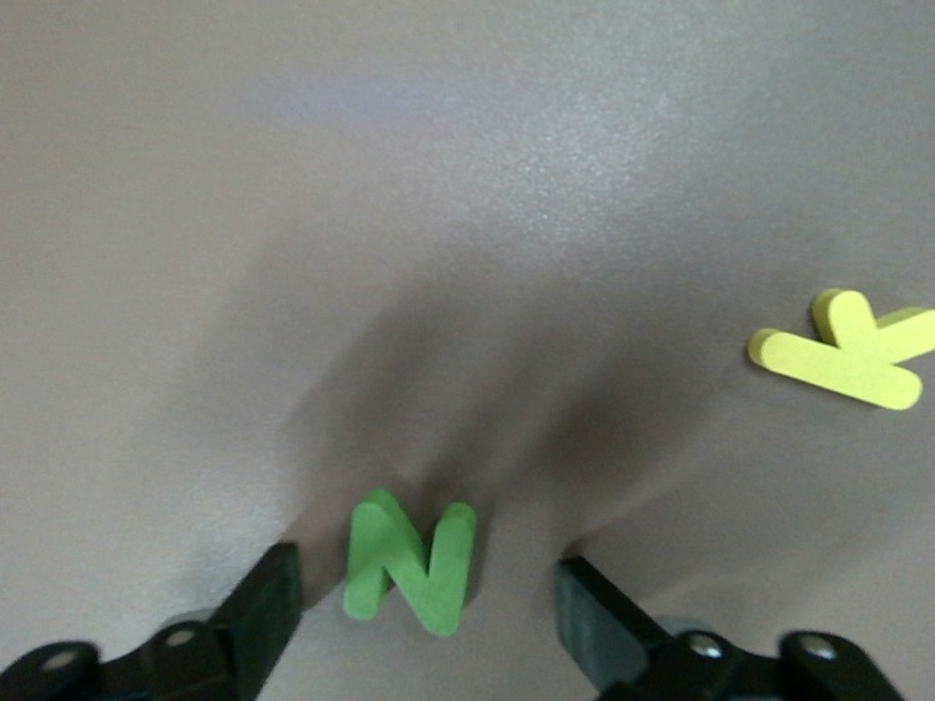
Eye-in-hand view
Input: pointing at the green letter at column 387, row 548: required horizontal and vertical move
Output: left by 9 mm / up by 16 mm
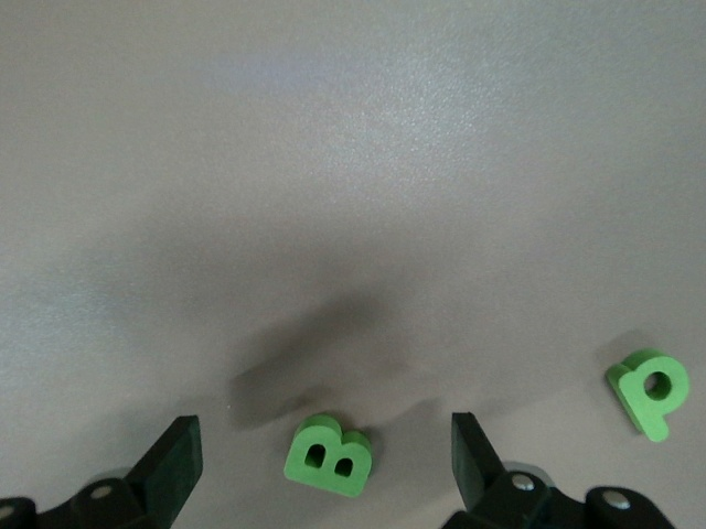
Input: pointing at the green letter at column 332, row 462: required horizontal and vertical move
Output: right by 2 mm / down by 13 mm
